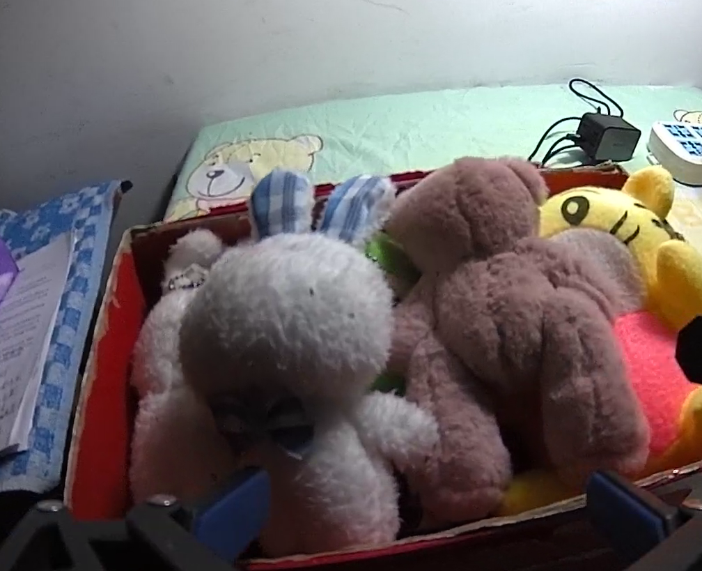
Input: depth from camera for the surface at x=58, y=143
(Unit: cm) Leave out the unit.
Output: 64.5
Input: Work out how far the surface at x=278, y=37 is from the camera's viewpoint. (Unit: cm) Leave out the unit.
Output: 59.6
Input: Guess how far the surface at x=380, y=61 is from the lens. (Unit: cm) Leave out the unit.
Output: 63.0
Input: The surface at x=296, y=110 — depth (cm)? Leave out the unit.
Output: 65.3
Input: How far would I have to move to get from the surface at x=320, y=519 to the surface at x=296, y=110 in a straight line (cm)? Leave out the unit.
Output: 58.4
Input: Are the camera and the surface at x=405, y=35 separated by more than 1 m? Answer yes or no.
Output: No.
